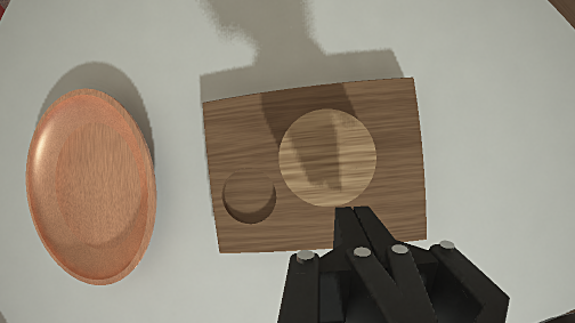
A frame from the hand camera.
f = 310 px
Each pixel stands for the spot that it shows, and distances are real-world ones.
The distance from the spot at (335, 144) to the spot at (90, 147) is 7.2 inches.
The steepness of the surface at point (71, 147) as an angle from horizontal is 0 degrees.
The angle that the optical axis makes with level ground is 81 degrees.
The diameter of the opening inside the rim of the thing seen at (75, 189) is 5.3 inches.
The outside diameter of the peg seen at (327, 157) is 1.7 inches.
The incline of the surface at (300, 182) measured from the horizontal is 0 degrees.
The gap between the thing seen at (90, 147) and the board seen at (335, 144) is 1.4 inches.
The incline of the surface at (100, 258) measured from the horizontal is 29 degrees.
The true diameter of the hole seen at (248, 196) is 1.2 inches.
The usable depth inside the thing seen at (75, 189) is 0.7 inches.
